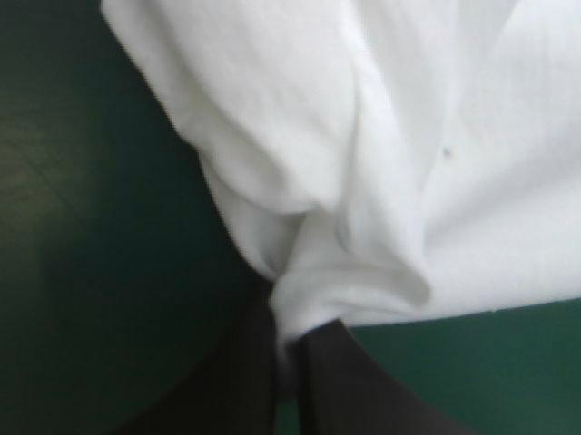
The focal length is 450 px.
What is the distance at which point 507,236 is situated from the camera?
12.3 cm

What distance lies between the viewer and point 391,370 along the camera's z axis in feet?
0.43

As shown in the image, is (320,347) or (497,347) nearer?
(320,347)

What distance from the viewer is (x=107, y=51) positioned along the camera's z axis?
9.8 cm

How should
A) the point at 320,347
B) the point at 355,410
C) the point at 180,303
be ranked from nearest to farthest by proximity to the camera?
the point at 355,410 < the point at 320,347 < the point at 180,303

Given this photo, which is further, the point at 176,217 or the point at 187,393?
the point at 176,217

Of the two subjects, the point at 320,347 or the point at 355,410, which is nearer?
the point at 355,410

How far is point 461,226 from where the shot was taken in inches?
4.81

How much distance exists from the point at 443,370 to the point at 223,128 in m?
0.10

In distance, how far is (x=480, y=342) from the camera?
132 millimetres

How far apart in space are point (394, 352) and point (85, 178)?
0.09m

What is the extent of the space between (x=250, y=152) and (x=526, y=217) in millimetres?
78

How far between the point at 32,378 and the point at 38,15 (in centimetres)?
8.7

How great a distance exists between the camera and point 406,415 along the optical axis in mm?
62

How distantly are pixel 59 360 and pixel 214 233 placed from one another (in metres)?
0.05

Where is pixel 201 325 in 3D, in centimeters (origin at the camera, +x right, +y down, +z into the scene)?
(-2.2, 3.4, 11.7)

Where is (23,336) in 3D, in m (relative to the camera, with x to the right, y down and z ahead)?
(-0.064, 0.035, 0.111)

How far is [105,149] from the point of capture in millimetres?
102

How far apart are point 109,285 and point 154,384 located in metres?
0.03

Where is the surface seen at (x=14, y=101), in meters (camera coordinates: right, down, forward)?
(-0.058, -0.020, 0.096)

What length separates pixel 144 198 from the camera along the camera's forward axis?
0.11m

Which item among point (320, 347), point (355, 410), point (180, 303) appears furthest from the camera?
point (180, 303)

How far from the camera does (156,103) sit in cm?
10.3
